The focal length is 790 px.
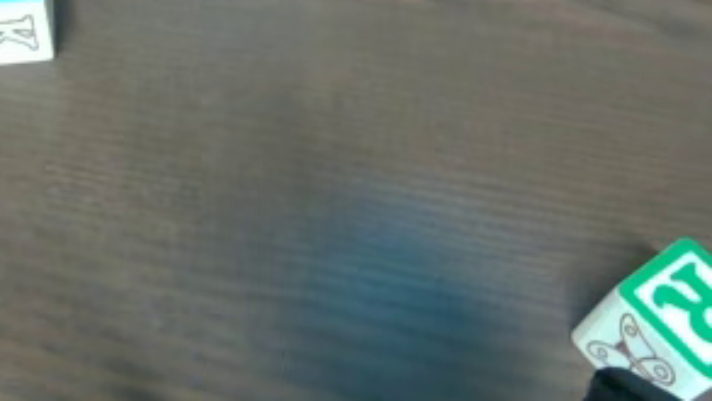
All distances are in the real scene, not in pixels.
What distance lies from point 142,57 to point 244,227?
7.6 cm

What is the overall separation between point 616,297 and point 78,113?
0.167m

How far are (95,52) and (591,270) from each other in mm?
175

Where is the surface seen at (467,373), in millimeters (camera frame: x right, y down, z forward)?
(29, 46, 227)

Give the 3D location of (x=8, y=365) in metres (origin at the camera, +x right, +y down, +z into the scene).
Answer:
(-0.093, 0.045, 0.202)

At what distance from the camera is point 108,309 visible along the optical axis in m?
0.216

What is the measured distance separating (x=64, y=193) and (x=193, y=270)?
0.048 meters

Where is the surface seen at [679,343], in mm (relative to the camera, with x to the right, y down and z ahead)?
(75, 34, 209)

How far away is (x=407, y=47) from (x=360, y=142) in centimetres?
4.9

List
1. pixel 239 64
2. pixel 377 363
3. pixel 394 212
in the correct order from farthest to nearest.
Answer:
1. pixel 239 64
2. pixel 394 212
3. pixel 377 363

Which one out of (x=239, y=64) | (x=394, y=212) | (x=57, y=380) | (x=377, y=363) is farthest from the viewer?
(x=239, y=64)

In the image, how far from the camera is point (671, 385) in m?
0.216

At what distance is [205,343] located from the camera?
0.217 m

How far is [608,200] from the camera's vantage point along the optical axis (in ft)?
0.880

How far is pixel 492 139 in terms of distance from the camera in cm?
27.4

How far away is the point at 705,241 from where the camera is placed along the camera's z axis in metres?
0.267

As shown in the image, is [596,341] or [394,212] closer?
[596,341]

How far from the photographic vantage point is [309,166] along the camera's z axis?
0.255m

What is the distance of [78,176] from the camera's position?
0.777 feet

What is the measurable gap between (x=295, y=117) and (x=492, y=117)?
6.7cm

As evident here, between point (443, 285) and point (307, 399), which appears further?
point (443, 285)

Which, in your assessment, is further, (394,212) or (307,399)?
(394,212)

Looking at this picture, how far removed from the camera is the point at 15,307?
211 mm
